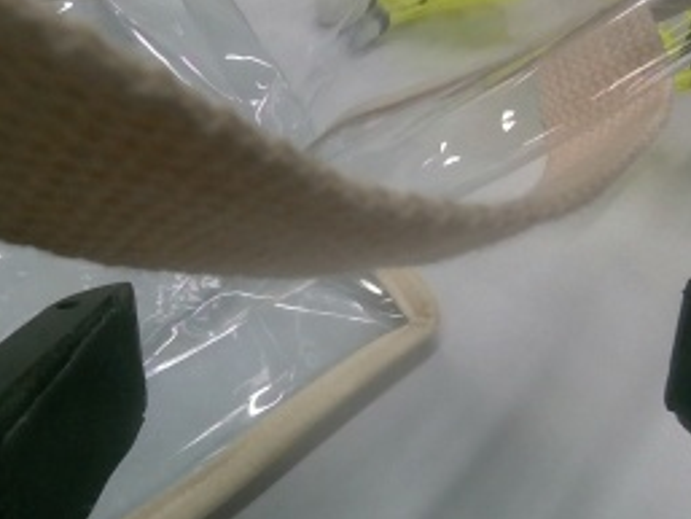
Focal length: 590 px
Which is nearer to us in this shot, the point at (122,372) or the point at (418,367)? Answer: the point at (122,372)
The point at (453,49) or the point at (82,358): which one is nearer the camera? Answer: the point at (82,358)
the depth at the point at (568,396)? (in cm) Answer: 17.4 cm
How far is the point at (611,305) from where the picture was taken? (in cm) Answer: 20.0 cm
How much distance separates the camera from the point at (369,108)? (in cm) Answer: 25.3 cm
Distance between the point at (453,49) and the point at (369,108) please
(in cm) Answer: 7.4 cm
